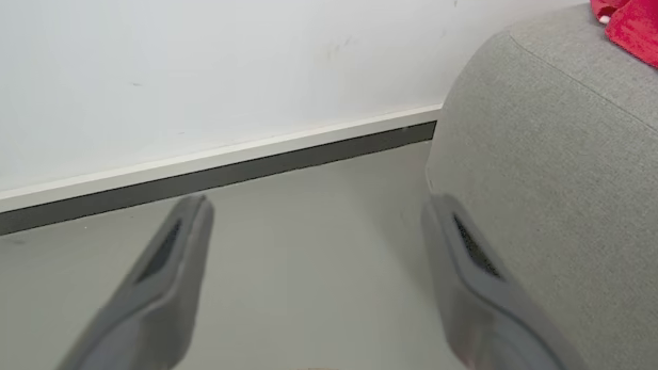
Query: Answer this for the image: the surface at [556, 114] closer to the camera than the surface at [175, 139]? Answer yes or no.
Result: yes
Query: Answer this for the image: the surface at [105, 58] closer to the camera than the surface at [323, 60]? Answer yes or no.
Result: yes
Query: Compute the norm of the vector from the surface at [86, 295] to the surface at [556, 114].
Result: 22.4 inches
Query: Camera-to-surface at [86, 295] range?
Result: 25.1 inches
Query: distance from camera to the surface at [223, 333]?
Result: 24.2 inches
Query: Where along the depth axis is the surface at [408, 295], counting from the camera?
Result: 26.9 inches
